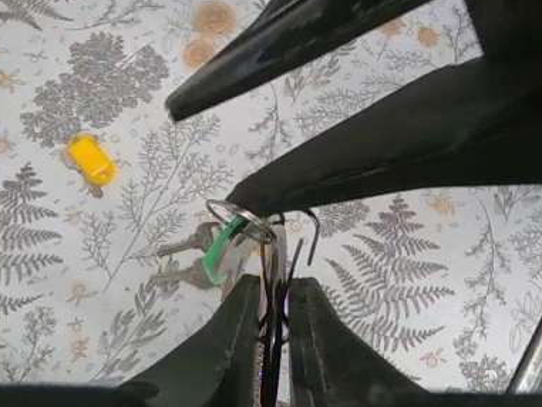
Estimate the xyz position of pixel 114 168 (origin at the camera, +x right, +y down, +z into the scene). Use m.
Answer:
(-0.126, -0.028, 0.448)

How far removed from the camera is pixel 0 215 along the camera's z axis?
0.431 metres

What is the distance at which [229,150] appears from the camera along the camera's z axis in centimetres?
45.9

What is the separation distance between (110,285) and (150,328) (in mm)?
45

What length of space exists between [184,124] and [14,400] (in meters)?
0.444

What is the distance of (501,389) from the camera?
0.396 meters

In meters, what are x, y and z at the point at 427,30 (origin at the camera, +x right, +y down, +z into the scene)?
(0.145, -0.160, 0.513)

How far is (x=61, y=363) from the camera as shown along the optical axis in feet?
1.286

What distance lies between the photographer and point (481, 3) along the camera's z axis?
5.11 inches

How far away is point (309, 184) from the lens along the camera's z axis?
0.114 m

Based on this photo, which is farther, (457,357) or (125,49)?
(125,49)

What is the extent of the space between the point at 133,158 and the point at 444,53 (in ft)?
0.962

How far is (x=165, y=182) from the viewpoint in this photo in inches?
17.57

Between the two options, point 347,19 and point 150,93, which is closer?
point 347,19

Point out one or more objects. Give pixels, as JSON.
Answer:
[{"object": "thin silver keyring", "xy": [273, 326]}, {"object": "green tag", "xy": [225, 244]}]

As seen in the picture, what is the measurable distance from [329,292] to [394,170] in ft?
1.054

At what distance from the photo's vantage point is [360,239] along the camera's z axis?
1.427ft
